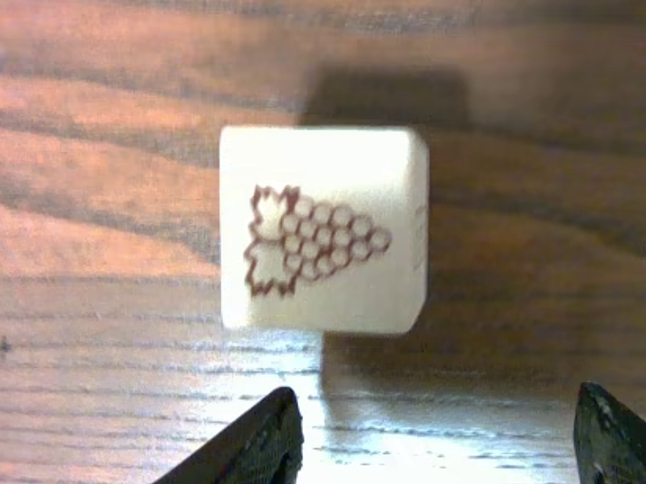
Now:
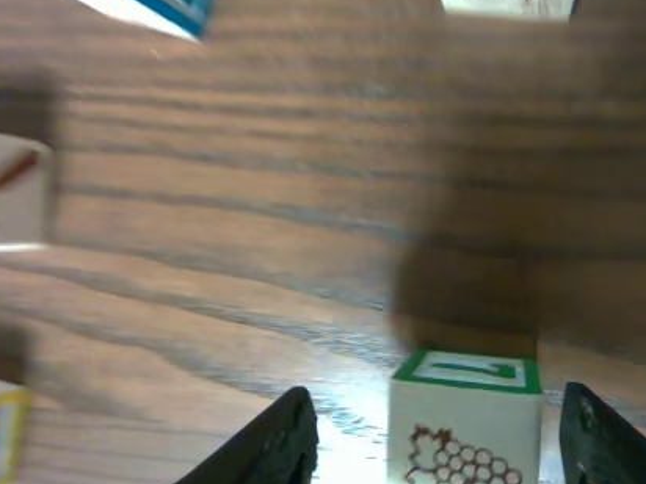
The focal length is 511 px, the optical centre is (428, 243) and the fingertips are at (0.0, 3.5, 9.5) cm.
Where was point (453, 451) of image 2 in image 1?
[304, 213]
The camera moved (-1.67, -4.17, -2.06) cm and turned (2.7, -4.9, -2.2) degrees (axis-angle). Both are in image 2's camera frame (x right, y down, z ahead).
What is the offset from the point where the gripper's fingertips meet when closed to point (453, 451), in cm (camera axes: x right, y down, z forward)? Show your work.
Same point in image 1: (304, 213)
Lens distortion: small
Without the rotation = (304, 213) rotated by (-2.7, 4.9, 2.2) degrees = (350, 234)
Disparity in y = 234 − 451 = -217 px
Pixels from centre = 234 − 243 = -9 px
Depth = (focal length × move down − pixels from centre × move ahead) ÷ disparity = (511 × (-4.17) − (-9) × (-2.06)) ÷ (-217) = (-2130.87 − 18.54) ÷ (-217) = -2149.41 ÷ (-217) = 9.9 cm
Right of the camera = (x − centre x) × depth ÷ focal length = (453 − 428) × 9.9 ÷ 511 = 0.5 cm
Down from the camera = (y − centre y) × depth ÷ focal length = (451 − 243) × 9.9 ÷ 511 = 4.0 cm
Offset = (right, down, depth) − fingertips = (0.5, 4.0, 9.9) − (0.0, 3.5, 9.5) = (0.5, 0.5, 0.4) cm
Between the fingers? yes
